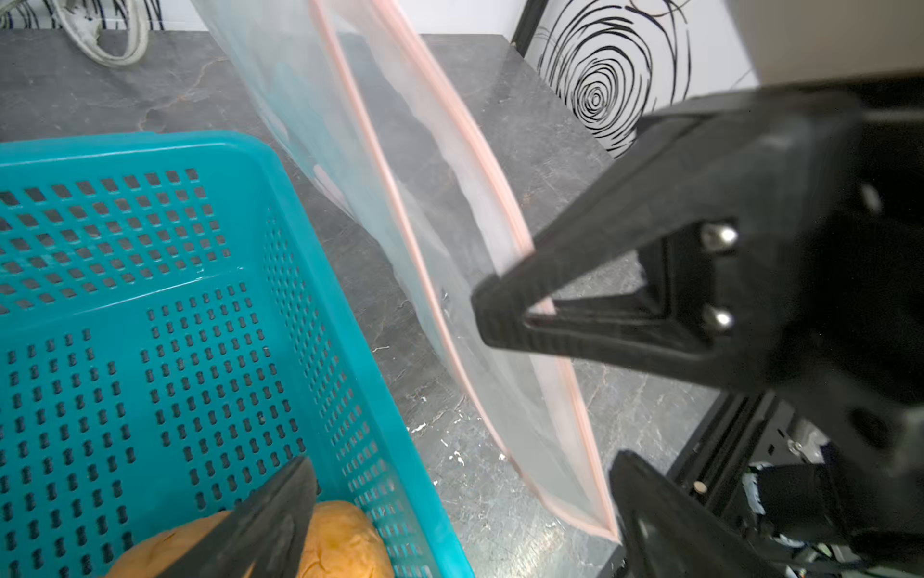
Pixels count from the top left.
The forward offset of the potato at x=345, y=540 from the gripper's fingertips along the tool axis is 1.6 inches.
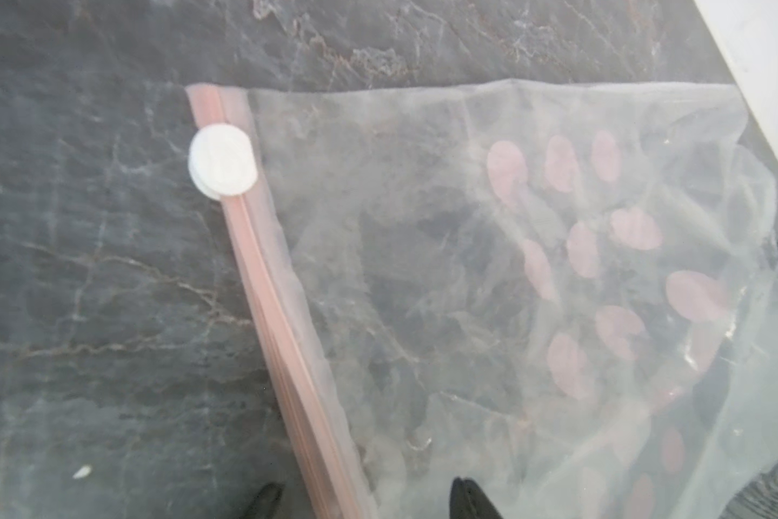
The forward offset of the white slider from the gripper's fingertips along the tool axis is 1.4 inches.
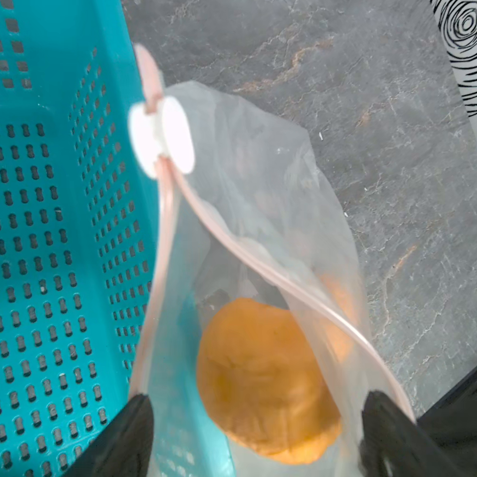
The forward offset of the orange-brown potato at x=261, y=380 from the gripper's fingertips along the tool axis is 1.0 inches.
